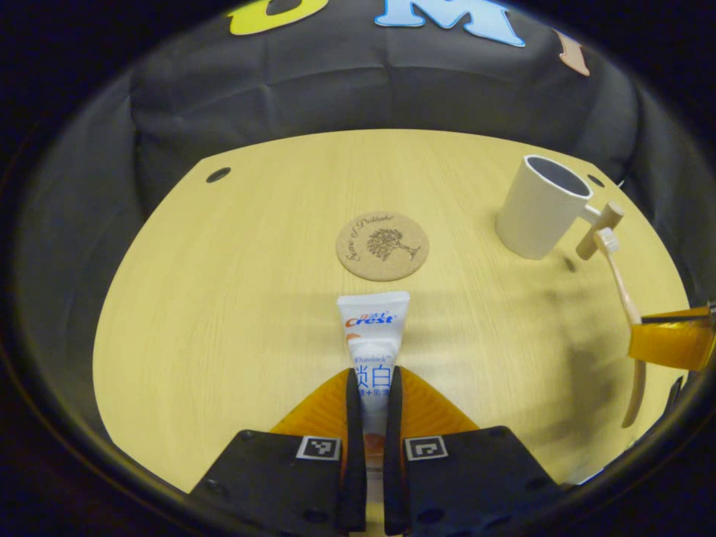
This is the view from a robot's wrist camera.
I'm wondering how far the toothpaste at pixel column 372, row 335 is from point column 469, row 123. 78.6 cm
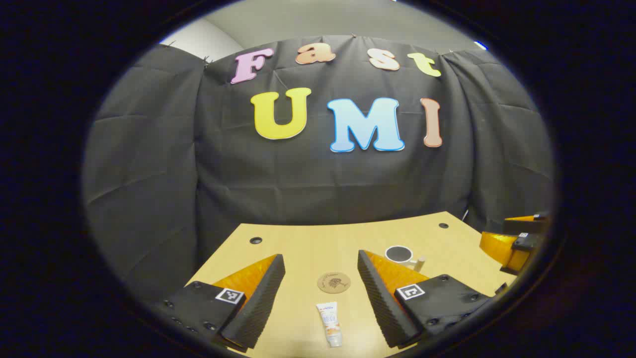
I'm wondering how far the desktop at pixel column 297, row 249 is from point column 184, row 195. 86.6 cm
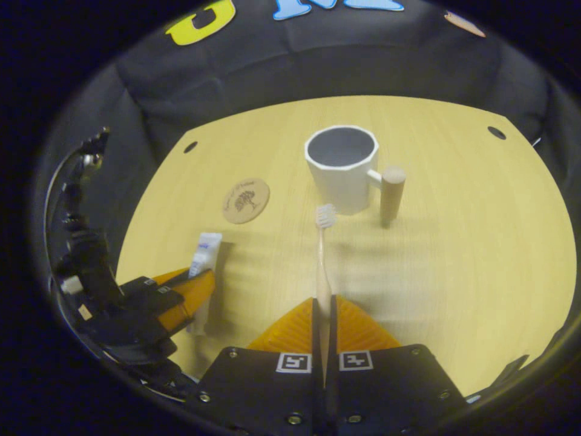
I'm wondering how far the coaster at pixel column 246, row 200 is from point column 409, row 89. 56.5 cm
